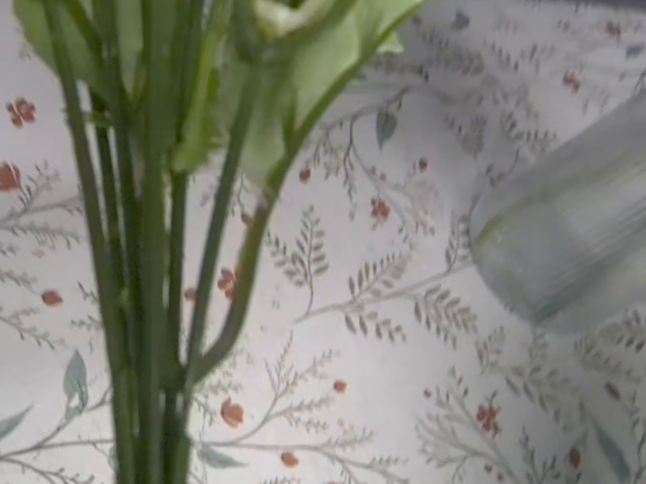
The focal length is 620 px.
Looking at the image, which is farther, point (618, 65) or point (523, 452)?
point (618, 65)

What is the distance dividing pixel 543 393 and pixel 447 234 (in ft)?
0.29

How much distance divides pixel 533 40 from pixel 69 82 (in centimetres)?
50.2

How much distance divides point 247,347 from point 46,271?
0.10 metres

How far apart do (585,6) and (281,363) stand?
0.42 meters

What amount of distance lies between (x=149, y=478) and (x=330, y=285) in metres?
0.27

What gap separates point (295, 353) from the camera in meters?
0.32

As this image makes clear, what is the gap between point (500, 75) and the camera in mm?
489

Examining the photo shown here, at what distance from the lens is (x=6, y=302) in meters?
0.26

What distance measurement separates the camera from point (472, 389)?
1.189ft

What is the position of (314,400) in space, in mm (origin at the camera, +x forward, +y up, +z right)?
(317, -69, -8)

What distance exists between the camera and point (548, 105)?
19.56 inches

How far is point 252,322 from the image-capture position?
1.044 feet

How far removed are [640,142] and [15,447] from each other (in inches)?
12.11

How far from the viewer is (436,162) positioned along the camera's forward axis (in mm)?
423

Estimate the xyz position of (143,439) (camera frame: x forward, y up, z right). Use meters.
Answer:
(0.081, -0.024, -0.024)

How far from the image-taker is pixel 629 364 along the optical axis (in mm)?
419

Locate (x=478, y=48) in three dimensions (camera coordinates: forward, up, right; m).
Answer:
(0.494, 0.134, 0.106)

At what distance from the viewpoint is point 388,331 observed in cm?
35.4
